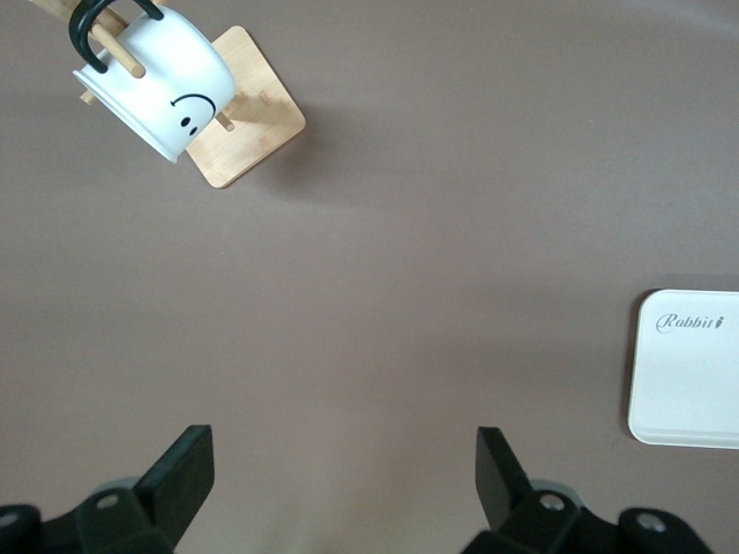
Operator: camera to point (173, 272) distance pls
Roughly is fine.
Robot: 65 centimeters
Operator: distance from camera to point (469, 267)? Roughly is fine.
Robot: 62 centimeters
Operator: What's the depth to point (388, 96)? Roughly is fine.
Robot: 60 centimeters
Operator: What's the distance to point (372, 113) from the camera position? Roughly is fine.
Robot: 60 centimeters
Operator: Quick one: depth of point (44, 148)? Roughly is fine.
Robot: 64 centimeters
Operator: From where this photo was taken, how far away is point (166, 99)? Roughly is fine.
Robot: 34 centimeters
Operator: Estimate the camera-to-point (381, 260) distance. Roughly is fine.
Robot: 63 centimeters
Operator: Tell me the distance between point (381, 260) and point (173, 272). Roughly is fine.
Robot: 30 centimeters
